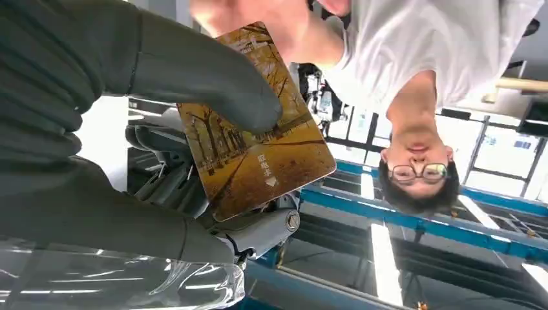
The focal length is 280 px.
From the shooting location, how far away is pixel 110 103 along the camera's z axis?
11.161 ft

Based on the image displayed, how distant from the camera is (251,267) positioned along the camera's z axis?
242.1cm

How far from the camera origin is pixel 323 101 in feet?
14.541

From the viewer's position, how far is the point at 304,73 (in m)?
1.879

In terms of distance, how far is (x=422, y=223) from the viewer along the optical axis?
436.8cm
